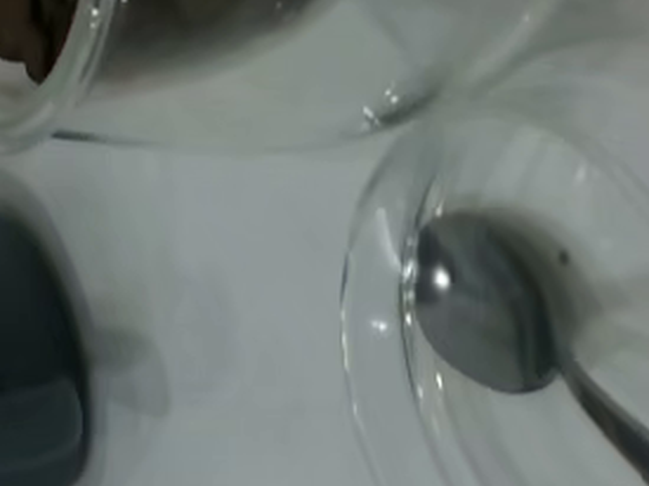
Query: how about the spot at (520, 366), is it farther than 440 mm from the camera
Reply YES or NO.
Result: NO
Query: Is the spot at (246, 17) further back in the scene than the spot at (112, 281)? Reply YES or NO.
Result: NO
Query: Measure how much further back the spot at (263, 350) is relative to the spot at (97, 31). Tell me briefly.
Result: Roughly 136 mm.
